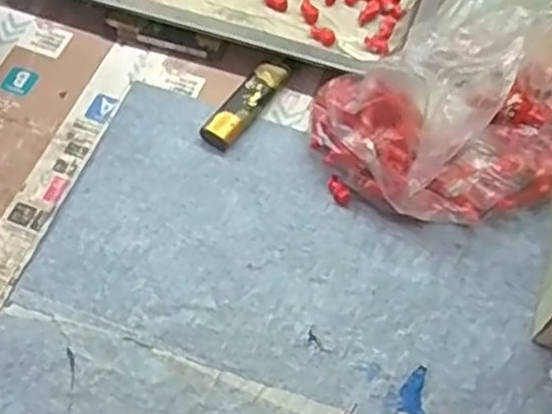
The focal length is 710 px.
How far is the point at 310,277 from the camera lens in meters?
0.378

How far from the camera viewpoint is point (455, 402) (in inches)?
13.57

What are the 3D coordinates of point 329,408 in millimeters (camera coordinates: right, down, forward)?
(26, 98, 340)

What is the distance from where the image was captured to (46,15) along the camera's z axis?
473 millimetres

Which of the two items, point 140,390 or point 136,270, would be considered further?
point 136,270

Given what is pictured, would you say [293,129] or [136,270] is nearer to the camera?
[136,270]

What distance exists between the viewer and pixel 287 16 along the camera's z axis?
477 millimetres

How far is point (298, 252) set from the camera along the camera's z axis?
38.6cm

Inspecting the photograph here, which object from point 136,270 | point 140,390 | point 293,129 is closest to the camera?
point 140,390

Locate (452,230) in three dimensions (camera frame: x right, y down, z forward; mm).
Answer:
(95, 14, 398)

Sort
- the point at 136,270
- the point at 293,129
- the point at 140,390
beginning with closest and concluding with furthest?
the point at 140,390 < the point at 136,270 < the point at 293,129

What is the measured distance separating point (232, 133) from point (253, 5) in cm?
10.8

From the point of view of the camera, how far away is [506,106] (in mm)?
425

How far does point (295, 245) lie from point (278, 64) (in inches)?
4.85

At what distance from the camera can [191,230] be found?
389mm

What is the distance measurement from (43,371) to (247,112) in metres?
0.188

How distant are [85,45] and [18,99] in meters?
0.058

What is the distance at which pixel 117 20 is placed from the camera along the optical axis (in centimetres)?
45.6

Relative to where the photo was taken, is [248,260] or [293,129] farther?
[293,129]

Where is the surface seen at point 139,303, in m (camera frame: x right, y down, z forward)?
(-0.071, 0.050, 0.365)

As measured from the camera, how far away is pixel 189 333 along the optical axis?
0.357 meters

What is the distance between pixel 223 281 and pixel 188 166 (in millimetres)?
76

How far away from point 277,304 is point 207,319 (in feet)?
0.124
